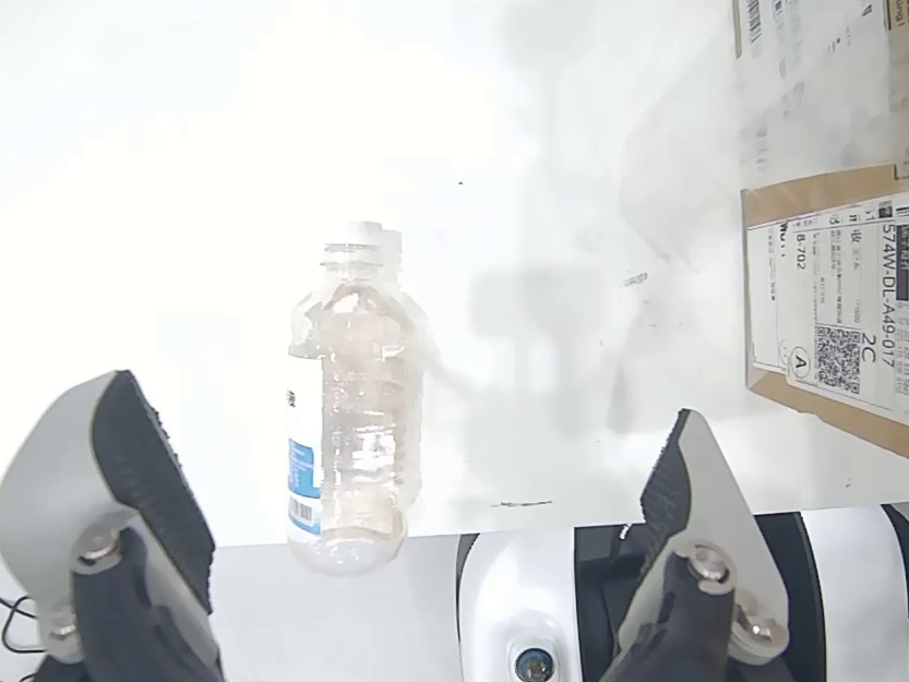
- What's the physical length of the bottle, in inches?
- 7.5 inches.
- How far off is the bottle from whoever took this picture, in inches?
- 10.6 inches.
